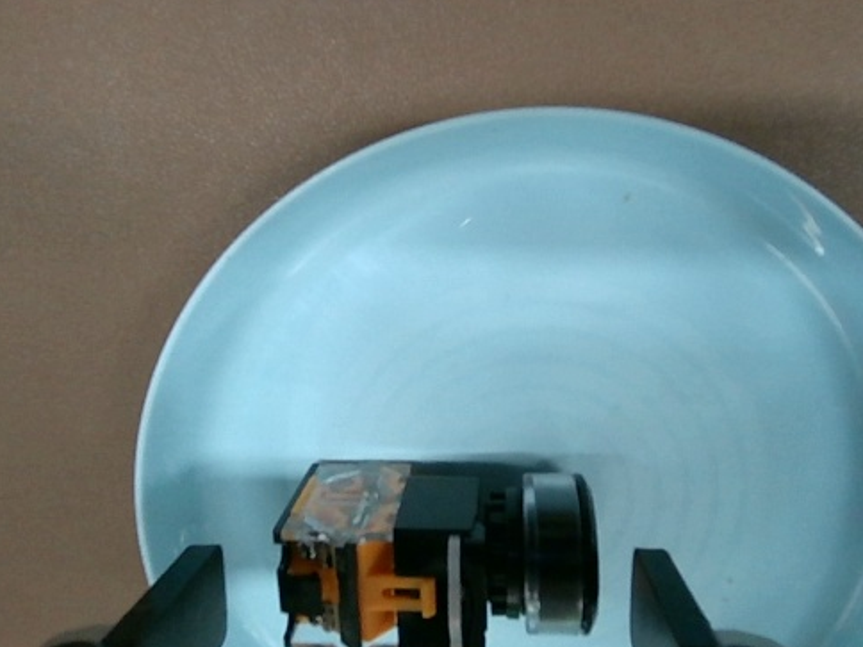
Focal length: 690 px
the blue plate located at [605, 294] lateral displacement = right 4.1cm
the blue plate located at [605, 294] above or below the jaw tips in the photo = above
